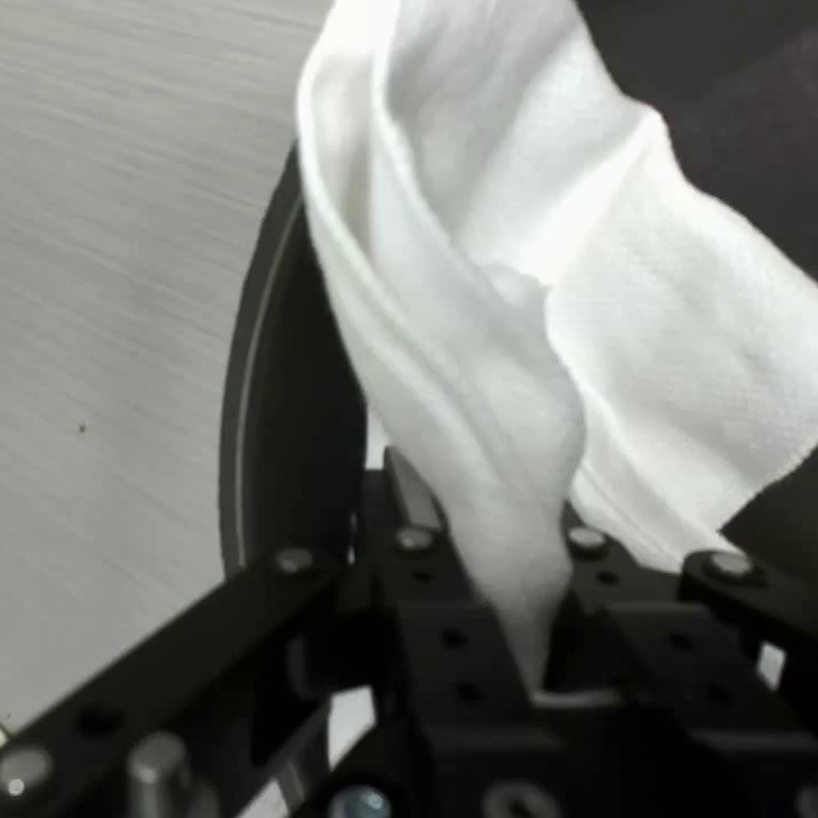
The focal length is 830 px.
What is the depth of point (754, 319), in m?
0.163
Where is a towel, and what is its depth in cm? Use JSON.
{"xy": [608, 359], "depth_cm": 17.7}
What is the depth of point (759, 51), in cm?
16.1
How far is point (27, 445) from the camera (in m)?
0.338
